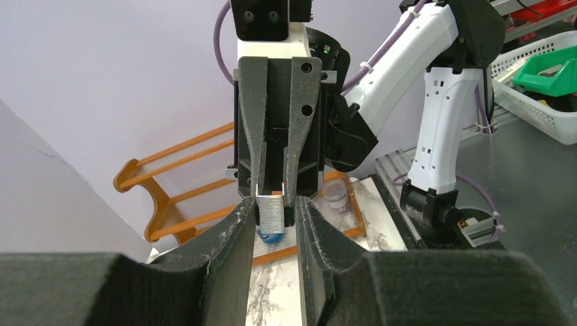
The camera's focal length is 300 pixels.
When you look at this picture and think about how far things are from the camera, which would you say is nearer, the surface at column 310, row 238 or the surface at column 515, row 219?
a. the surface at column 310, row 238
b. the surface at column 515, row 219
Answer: a
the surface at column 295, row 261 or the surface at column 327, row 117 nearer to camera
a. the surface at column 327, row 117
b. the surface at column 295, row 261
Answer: a
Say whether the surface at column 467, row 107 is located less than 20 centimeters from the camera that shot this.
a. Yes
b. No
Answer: b
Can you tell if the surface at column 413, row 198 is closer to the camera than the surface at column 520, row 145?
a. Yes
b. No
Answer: a
